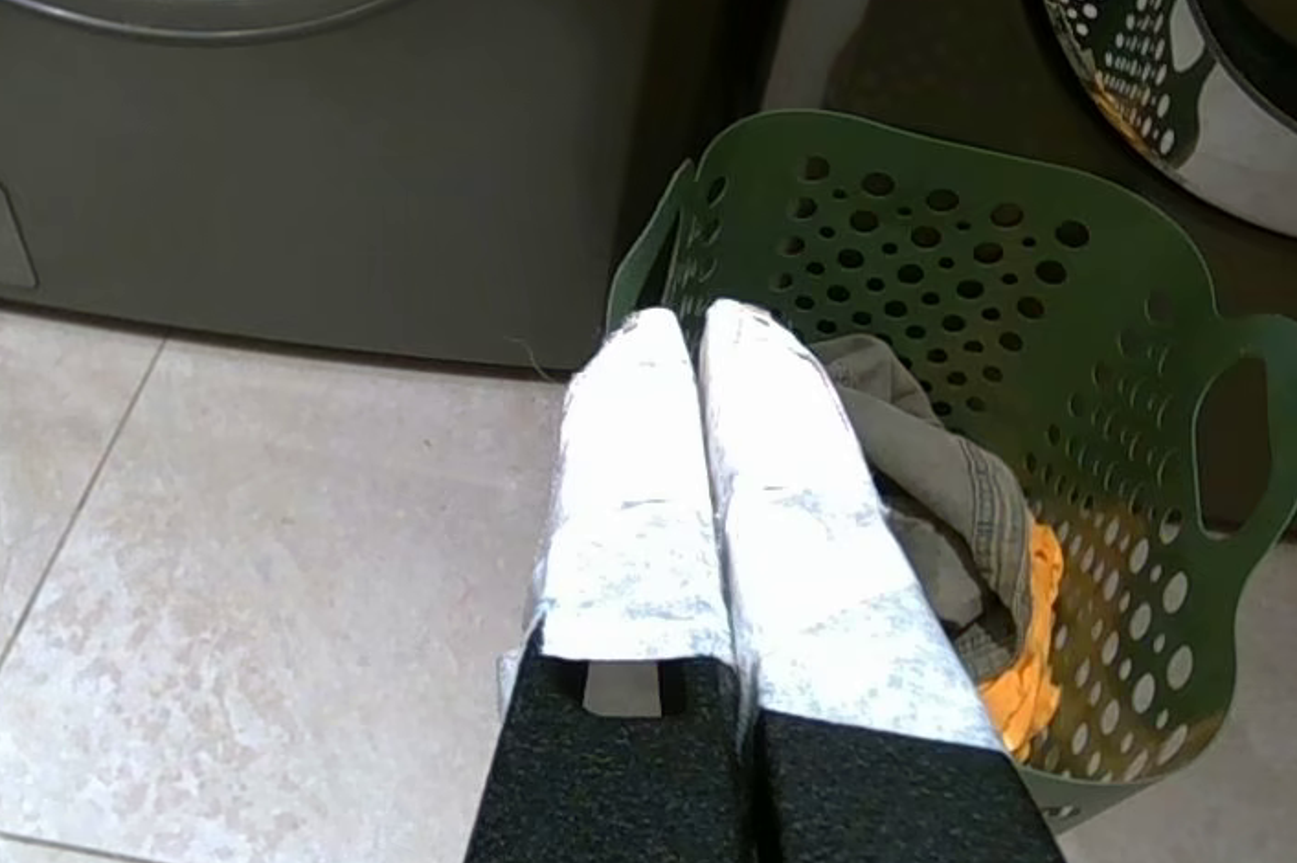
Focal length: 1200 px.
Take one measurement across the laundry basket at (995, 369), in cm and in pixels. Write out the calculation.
Real size ≈ 36.3 cm
Edge pixels: (769, 114), (1234, 640)
Apparent size = √((1234 - 769)² + (640 - 114)²) = 702 px
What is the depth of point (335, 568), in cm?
82.3
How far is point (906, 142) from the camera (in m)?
0.683
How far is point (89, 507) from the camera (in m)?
0.834
